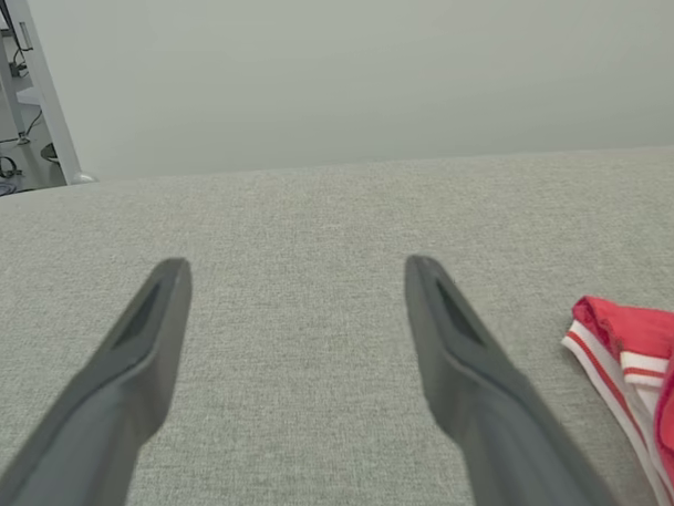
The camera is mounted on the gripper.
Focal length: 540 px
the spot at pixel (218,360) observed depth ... 0.272 metres
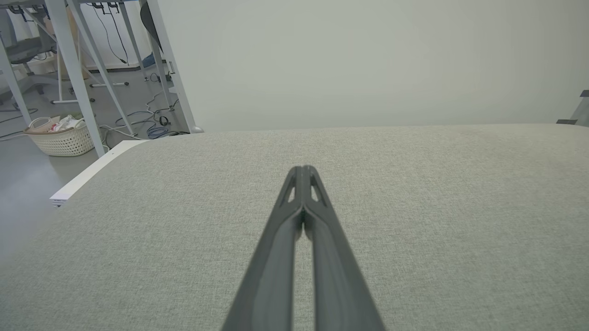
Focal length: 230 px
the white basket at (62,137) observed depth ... 1.085 metres
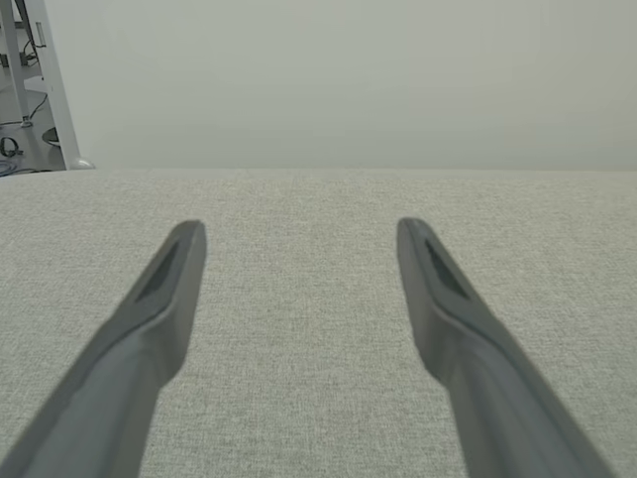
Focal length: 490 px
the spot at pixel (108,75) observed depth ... 0.668 metres
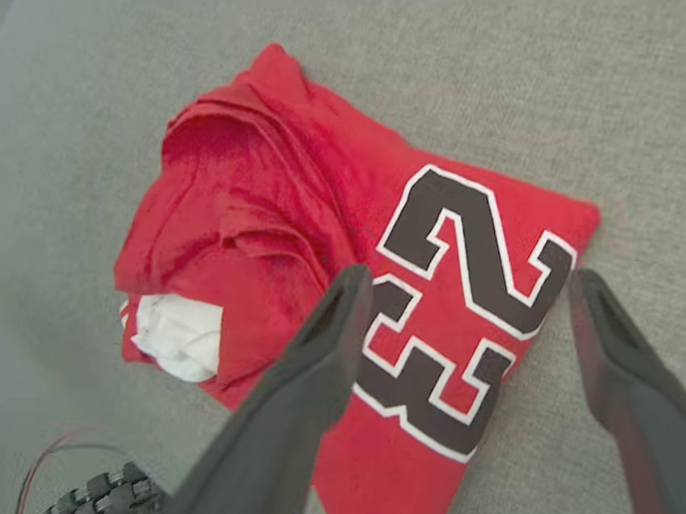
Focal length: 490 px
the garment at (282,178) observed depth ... 0.228 metres
